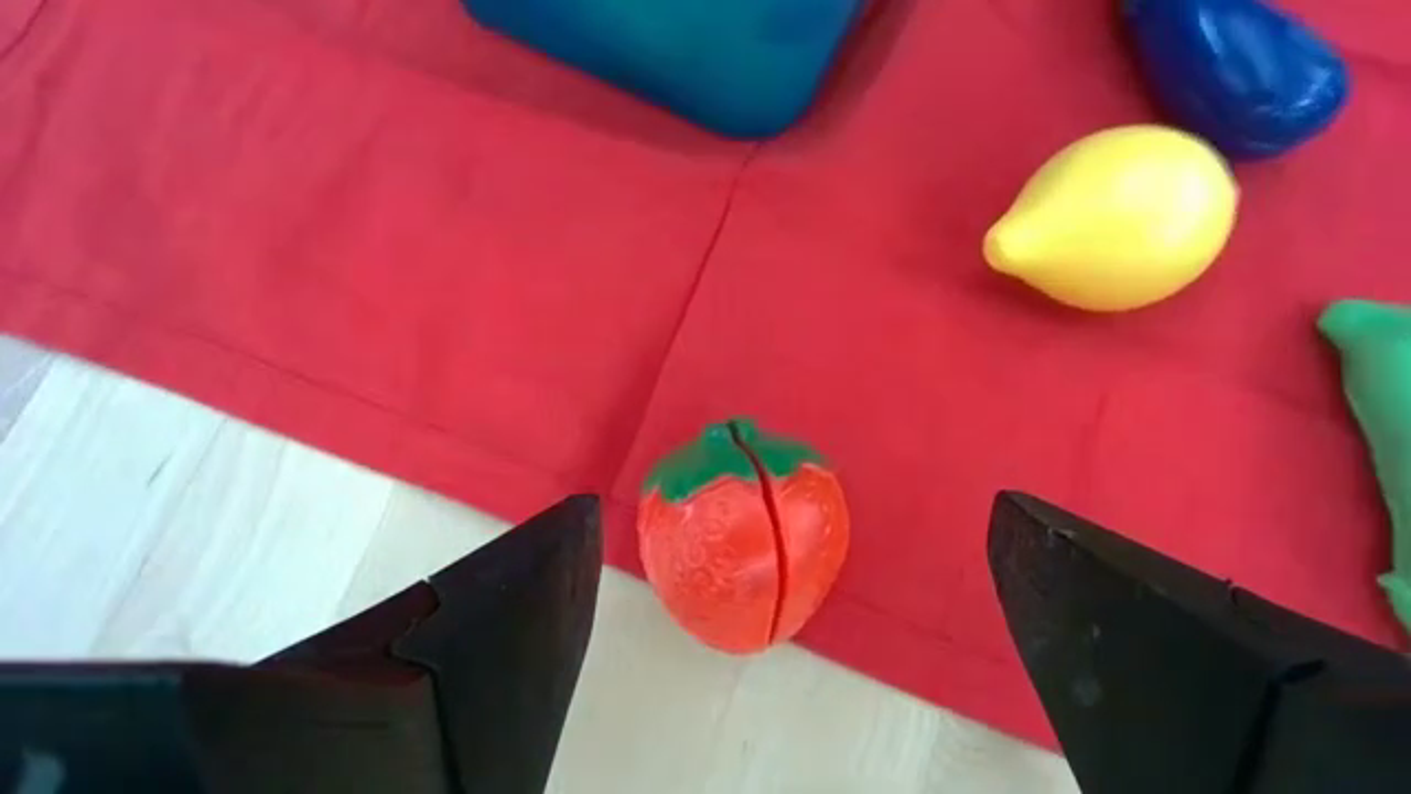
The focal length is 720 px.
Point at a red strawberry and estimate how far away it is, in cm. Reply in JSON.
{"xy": [741, 532], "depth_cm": 12.7}
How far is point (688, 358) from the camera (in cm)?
17.8
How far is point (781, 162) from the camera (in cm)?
19.6
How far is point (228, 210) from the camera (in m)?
0.17
